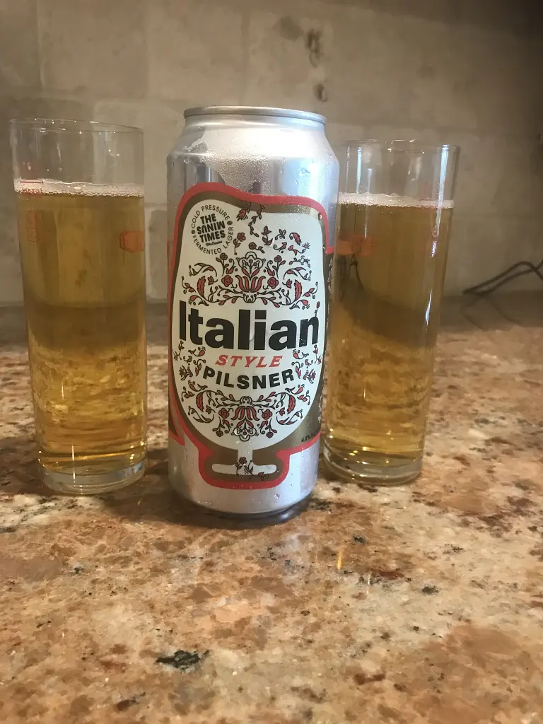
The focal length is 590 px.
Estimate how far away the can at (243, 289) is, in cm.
24.3
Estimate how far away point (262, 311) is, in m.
0.21
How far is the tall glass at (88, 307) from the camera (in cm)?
25.6
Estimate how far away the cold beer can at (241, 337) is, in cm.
24.3
